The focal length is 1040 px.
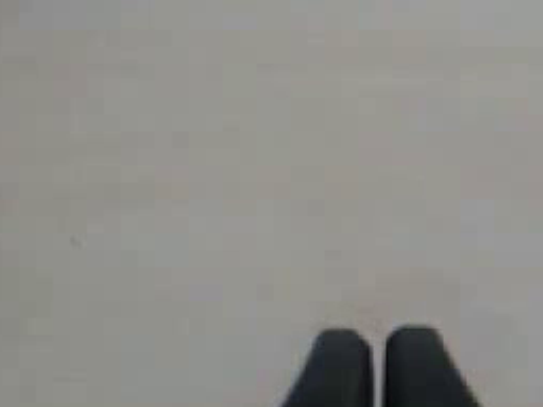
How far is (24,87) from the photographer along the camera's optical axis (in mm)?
470

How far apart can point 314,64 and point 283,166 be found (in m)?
0.072

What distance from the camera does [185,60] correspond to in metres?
0.475

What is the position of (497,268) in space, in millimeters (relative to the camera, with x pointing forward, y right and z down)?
(359, 78, 23)

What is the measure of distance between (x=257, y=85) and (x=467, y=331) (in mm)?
164

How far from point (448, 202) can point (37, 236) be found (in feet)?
0.494

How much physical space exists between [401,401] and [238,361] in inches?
9.62

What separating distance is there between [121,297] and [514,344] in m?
0.133

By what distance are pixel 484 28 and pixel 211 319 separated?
206 millimetres

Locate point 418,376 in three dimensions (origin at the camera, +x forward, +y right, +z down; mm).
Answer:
(104, 15, 17)

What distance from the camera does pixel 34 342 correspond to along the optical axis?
357 millimetres

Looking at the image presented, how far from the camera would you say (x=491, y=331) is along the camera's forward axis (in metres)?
0.338

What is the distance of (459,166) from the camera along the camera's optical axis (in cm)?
40.1

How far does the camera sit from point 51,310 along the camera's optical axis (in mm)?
367

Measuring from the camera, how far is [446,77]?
44.7 cm

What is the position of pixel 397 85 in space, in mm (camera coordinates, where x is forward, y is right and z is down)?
(446, 54, -51)

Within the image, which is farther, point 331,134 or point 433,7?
point 433,7

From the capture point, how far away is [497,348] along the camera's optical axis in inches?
13.11

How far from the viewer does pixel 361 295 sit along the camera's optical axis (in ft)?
1.170
